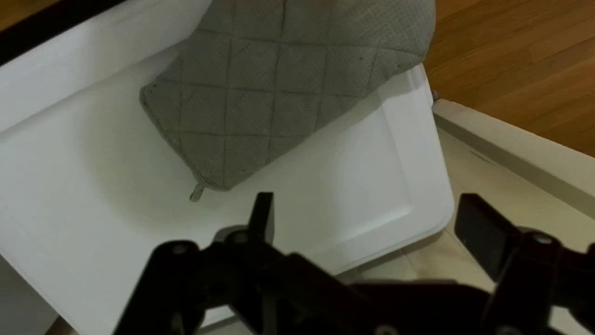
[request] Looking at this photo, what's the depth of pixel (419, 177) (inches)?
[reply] It's 17.4 in away.
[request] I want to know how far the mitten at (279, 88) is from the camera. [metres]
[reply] Somewhere near 0.366 m.
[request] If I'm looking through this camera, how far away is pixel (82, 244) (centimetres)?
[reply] Maybe 45.4 cm.
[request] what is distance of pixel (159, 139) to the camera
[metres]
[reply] 0.404 m from the camera.
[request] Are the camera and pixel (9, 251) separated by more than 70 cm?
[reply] no
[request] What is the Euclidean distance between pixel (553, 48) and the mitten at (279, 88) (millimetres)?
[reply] That's roughly 1172 mm.
